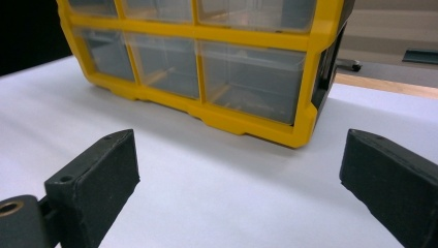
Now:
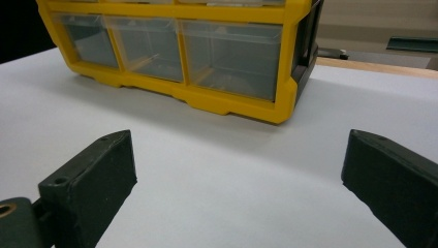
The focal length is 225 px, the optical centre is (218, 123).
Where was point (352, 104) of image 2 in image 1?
[372, 129]
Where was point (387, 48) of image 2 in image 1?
[403, 60]
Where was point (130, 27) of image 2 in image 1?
[149, 44]
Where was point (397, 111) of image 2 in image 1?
[420, 138]
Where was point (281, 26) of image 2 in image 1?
[304, 53]
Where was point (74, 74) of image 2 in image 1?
[91, 85]
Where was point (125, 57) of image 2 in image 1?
[142, 71]
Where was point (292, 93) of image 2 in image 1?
[312, 119]
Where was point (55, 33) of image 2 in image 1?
[75, 45]
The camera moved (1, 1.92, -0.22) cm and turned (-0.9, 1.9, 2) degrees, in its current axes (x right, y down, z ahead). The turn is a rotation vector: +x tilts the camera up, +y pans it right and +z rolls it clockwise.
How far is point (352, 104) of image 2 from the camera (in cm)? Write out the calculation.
Match in image 1: (372, 129)
Lens distortion: small
With the camera's turn undone = (372, 129) rotated by (0.9, -1.9, -2) degrees = (361, 120)
Shift in y = 120 - 104 = 16 px
Pixels from centre = 120 - 123 = -3 px
Depth = (focal length * move down - pixels from centre * move ahead) / shift = (225 * 1.92 - (-3) * (-0.22)) / 16 = (432 - 0.66) / 16 = 431.34 / 16 = 27.0 cm
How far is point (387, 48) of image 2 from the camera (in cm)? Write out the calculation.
Match in image 1: (403, 60)
Lens distortion: small
With the camera's turn undone = (403, 60) rotated by (0.9, -1.9, -2) degrees = (389, 52)
Shift in y = 52 - 48 = 4 px, too small to triangulate
Estimated depth: about 111.7 cm
